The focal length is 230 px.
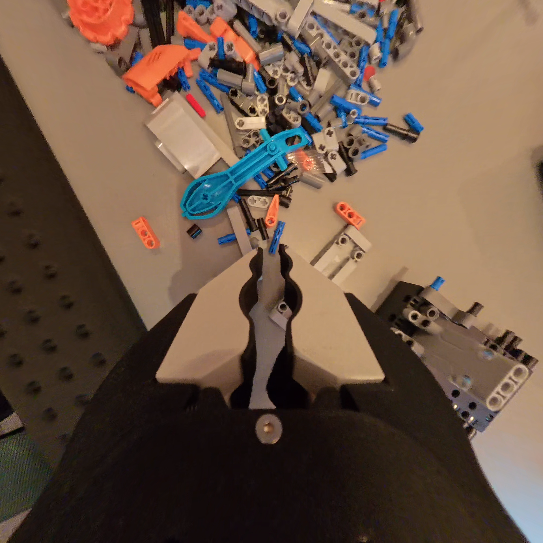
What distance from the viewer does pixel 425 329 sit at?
0.454 ft

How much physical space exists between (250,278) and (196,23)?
0.561 ft

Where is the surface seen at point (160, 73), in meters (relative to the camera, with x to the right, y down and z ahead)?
(-0.068, -0.121, 0.140)

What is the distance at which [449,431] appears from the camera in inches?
2.09

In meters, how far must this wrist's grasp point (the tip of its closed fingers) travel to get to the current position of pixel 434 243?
0.125

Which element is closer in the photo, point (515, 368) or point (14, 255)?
point (515, 368)

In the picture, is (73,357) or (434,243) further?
(434,243)

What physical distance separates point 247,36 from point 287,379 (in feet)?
0.785

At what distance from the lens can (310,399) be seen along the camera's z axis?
176mm

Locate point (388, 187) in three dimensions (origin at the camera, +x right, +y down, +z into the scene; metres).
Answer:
(0.086, -0.062, 0.168)

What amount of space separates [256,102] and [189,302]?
14.6 centimetres

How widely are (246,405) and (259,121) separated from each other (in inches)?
8.24

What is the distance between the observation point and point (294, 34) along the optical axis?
0.144m

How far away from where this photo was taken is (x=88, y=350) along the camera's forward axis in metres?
0.152

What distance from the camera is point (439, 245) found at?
173 mm

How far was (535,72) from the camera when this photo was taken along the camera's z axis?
0.534 feet

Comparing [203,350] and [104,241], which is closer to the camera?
[203,350]

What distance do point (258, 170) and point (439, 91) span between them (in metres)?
0.144

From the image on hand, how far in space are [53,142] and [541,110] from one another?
0.347 meters

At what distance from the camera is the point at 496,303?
0.179 m

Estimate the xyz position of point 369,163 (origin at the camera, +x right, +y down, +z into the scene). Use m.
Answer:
(0.071, -0.078, 0.166)

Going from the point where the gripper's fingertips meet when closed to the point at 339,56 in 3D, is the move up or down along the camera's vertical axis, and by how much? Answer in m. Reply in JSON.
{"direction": "up", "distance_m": 0.129}

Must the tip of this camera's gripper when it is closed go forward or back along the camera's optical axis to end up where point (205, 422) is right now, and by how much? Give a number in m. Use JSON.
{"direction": "back", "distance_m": 0.102}

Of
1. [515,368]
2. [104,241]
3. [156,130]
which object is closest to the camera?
[515,368]

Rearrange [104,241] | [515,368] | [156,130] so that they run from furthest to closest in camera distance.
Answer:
[104,241]
[156,130]
[515,368]

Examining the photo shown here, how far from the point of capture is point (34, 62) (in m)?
0.151

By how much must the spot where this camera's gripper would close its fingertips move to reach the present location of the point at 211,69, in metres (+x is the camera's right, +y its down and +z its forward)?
(-0.041, -0.120, 0.000)
